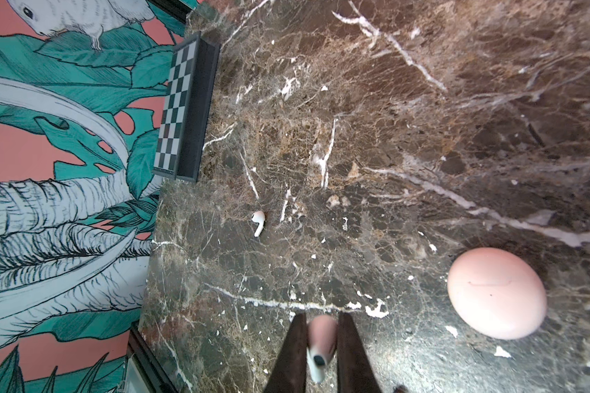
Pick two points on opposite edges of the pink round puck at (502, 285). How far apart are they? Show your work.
True span ≈ 4.9 cm
Opposite edges: (471, 327), (522, 260)
Span in the image = √((522 − 471)² + (327 − 260)²) = 84 px
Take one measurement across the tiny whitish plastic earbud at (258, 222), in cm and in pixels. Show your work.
True span ≈ 3.3 cm
Opposite edges: (258, 210), (258, 236)
Span in the image = 236 − 210 = 26 px
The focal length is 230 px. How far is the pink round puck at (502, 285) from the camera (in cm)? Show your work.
Distance = focal length × true span ÷ span in the image = 230 × 4.9 ÷ 84 = 13.4 cm
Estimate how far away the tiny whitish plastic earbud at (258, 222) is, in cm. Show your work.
Distance = focal length × true span ÷ span in the image = 230 × 3.3 ÷ 26 = 29.2 cm
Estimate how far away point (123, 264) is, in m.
0.544
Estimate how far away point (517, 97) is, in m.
0.159
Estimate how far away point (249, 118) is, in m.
0.355
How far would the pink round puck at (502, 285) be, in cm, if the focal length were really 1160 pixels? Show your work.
Distance = focal length × true span ÷ span in the image = 1160 × 4.9 ÷ 84 = 67.7 cm
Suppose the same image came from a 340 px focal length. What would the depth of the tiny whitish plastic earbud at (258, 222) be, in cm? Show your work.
Distance = focal length × true span ÷ span in the image = 340 × 3.3 ÷ 26 = 43.2 cm
